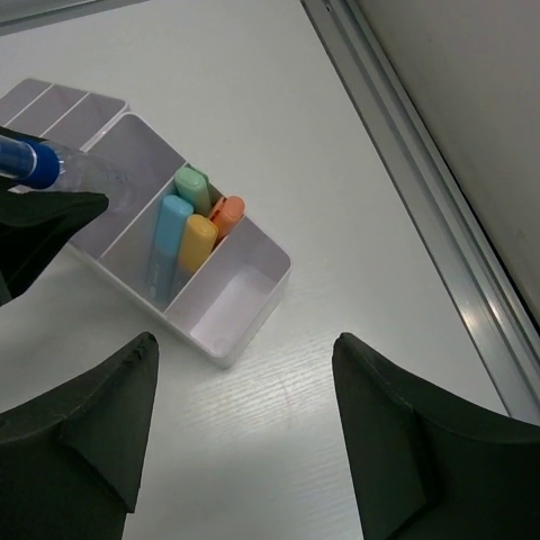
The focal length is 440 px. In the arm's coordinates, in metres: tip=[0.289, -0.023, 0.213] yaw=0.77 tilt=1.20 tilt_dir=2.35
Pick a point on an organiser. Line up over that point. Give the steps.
Organiser: pixel (236, 289)
Going straight down, the gripper lands at: (252, 400)
Error right in the picture ~ -0.013 m
Error up in the picture ~ 0.093 m
Picture right, in the arm's axes = (cos(yaw), sin(yaw)) = (cos(0.77), sin(0.77)) = (0.718, 0.696)
Picture up, in the arm's axes = (-sin(yaw), cos(yaw)) = (-0.696, 0.718)
Move = error right * picture right + error up * picture up = -0.013 * (0.718, 0.696) + 0.093 * (-0.696, 0.718) = (-0.074, 0.058) m
Target = tip + move = (0.289, -0.023) + (-0.074, 0.058) = (0.215, 0.035) m
Distance to move = sqrt((-0.074)**2 + 0.058**2) = 0.094 m
Lined up already (within 0.02 m)? 0.094 >= 0.02, so no
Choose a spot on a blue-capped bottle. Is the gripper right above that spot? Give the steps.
Blue-capped bottle: pixel (41, 165)
Going straight down, the gripper lands at: (252, 400)
Error right in the picture ~ -0.101 m
Error up in the picture ~ 0.095 m
Picture right, in the arm's axes = (cos(yaw), sin(yaw)) = (cos(0.77), sin(0.77)) = (0.718, 0.696)
Picture up, in the arm's axes = (-sin(yaw), cos(yaw)) = (-0.696, 0.718)
Move = error right * picture right + error up * picture up = -0.101 * (0.718, 0.696) + 0.095 * (-0.696, 0.718) = (-0.139, -0.002) m
Target = tip + move = (0.289, -0.023) + (-0.139, -0.002) = (0.150, -0.025) m
Distance to move = sqrt((-0.139)**2 + (-0.002)**2) = 0.139 m
Lined up (within 0.02 m)? 0.139 >= 0.02, so no
